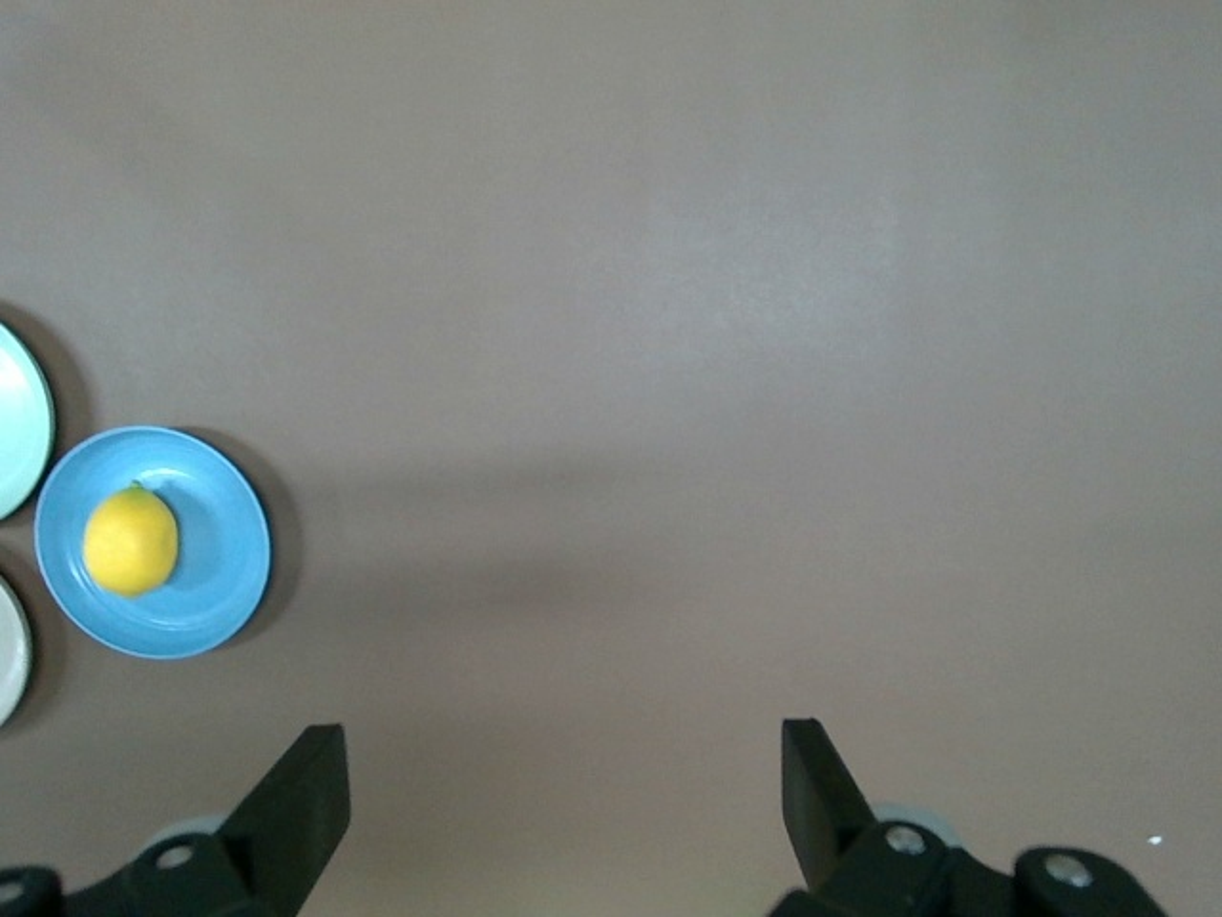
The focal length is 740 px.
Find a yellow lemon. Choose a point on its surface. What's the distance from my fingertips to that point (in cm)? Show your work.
Where the fingertips would meet: at (566, 730), depth ~ 16.4 cm
Yellow lemon: at (132, 541), depth ~ 57.7 cm
Ahead = object depth - fingertip depth = 57.7 - 16.4 = 41.3 cm
Right of the fingertips ~ -36.9 cm
Down from the fingertips ~ 0.3 cm
Distance = sqrt(ahead**2 + right**2 + down**2) = sqrt(41.3**2 + (-36.9)**2 + 0.3**2) = 55.4 cm
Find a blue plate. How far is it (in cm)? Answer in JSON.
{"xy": [222, 553], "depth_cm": 62.5}
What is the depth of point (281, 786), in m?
0.12
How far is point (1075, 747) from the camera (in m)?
0.63
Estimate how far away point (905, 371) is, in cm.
59.1
